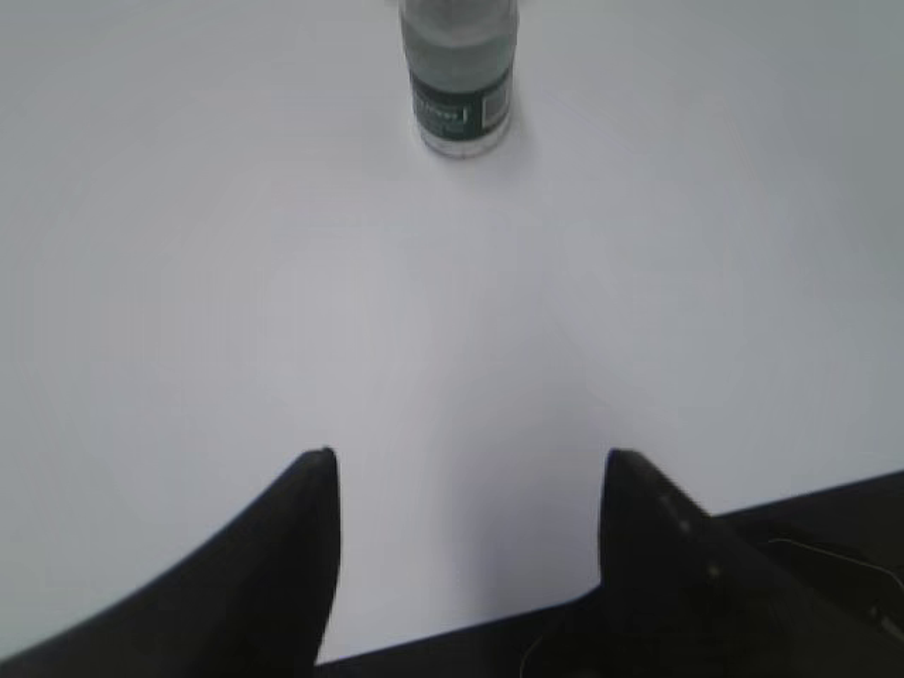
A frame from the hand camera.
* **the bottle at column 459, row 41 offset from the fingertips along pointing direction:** 255 millimeters
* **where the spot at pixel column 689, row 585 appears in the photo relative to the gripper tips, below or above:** below
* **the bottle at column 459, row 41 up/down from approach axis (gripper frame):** up by 75 millimeters
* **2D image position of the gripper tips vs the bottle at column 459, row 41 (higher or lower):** lower
